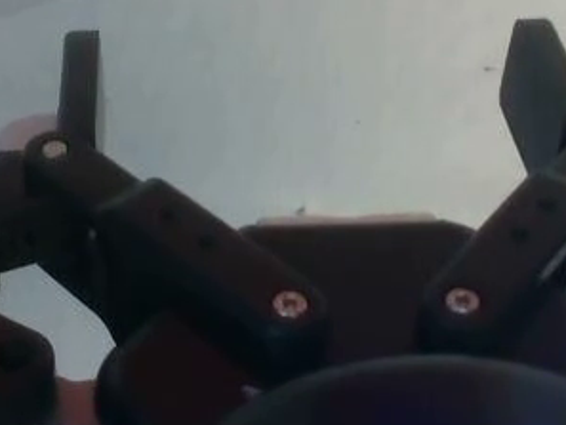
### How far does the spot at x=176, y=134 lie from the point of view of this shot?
Looks like 477 mm.

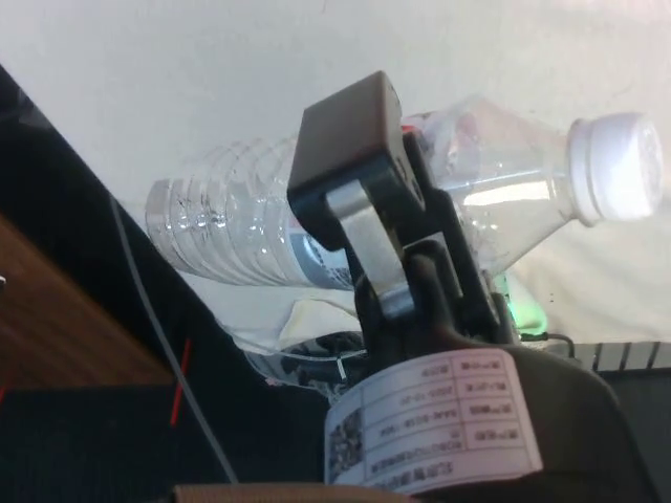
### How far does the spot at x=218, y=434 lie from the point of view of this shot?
Looks like 1174 mm.

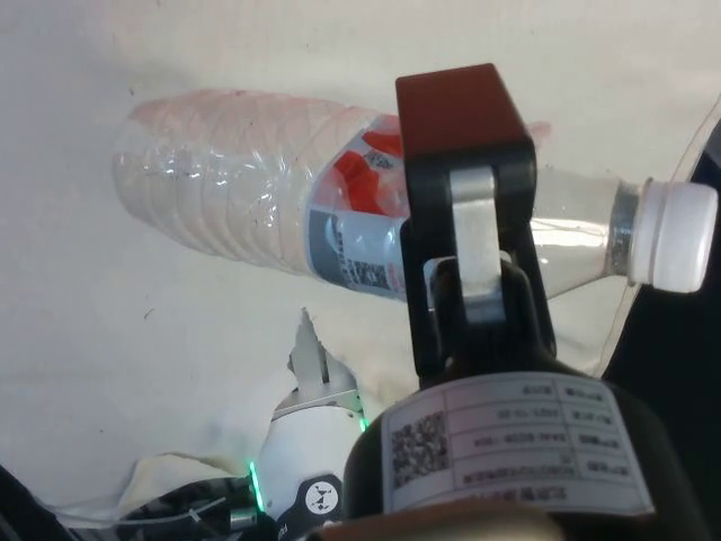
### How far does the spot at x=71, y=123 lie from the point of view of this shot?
Looks like 484 mm.

